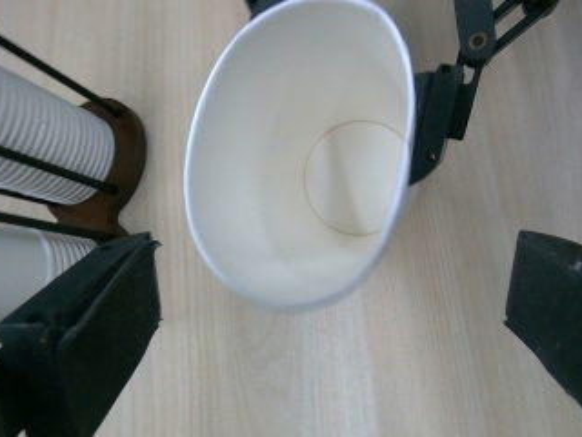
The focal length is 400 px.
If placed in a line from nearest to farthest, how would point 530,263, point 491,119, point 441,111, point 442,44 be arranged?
point 530,263 < point 441,111 < point 491,119 < point 442,44

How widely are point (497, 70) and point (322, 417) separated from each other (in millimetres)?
217

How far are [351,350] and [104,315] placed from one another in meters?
0.17

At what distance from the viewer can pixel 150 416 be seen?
261 mm

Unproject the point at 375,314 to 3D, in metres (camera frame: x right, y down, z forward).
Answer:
(0.047, 0.053, 0.217)

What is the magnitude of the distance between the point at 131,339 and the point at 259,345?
0.17 metres

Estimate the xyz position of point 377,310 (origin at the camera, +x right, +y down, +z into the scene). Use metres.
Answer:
(0.048, 0.051, 0.217)

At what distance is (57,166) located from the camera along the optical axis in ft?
0.84

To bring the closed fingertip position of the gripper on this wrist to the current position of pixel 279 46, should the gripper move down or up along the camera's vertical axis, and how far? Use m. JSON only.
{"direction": "up", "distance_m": 0.068}

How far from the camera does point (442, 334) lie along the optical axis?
0.663ft

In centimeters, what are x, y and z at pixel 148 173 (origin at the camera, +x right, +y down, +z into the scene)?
(-10.9, -3.4, 30.4)

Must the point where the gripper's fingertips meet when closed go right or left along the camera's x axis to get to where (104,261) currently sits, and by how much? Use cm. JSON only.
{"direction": "left", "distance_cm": 5.0}

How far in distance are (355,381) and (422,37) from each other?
207 millimetres

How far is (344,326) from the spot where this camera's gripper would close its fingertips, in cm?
12.3

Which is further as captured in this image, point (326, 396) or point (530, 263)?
point (326, 396)

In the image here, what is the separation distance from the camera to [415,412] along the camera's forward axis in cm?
19.9

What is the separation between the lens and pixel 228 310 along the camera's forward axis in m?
0.25

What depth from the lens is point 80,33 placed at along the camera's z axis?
0.37 meters

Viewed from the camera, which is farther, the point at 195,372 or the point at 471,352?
the point at 195,372

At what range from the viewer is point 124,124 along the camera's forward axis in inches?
12.15

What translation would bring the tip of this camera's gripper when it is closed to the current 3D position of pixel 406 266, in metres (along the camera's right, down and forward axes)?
(0.051, 0.019, 0.103)

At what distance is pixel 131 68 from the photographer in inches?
13.18

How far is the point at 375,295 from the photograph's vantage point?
0.22 m

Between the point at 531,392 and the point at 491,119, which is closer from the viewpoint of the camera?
the point at 531,392

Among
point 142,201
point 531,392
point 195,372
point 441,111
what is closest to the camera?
point 441,111

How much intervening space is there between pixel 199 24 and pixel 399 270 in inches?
9.71
